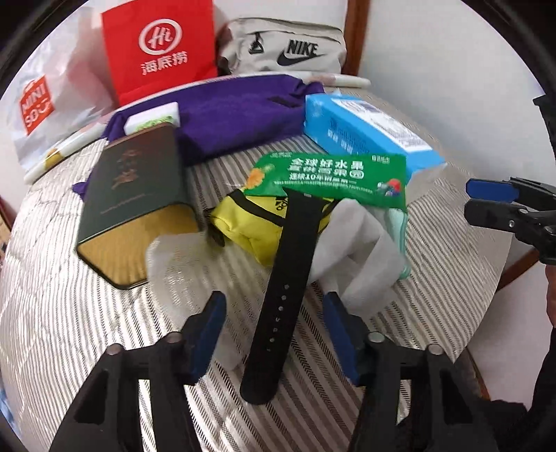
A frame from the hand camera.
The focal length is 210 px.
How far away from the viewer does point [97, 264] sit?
0.098 meters
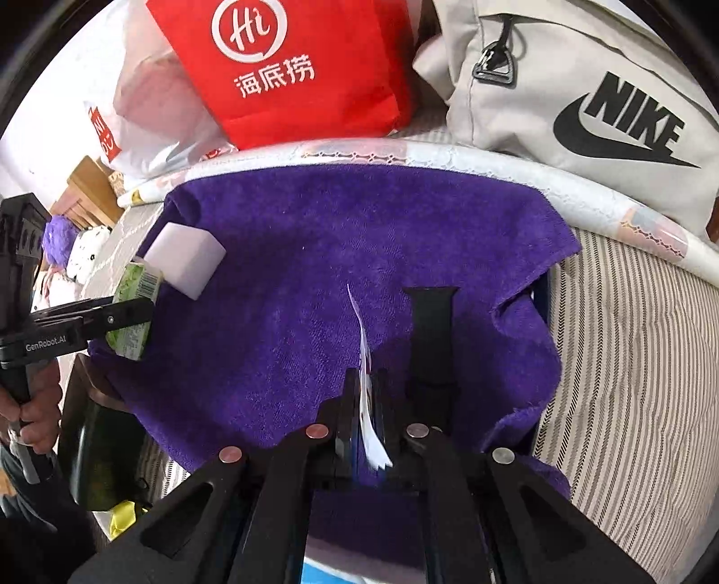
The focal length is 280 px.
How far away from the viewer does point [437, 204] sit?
0.162 meters
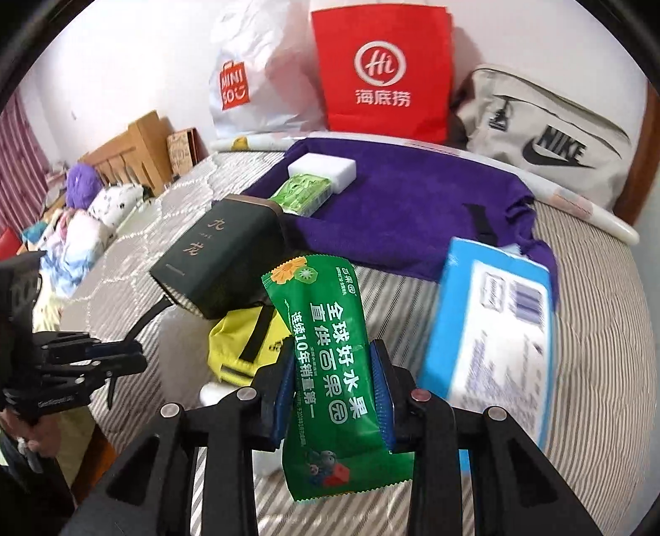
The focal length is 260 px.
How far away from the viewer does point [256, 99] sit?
0.390 meters
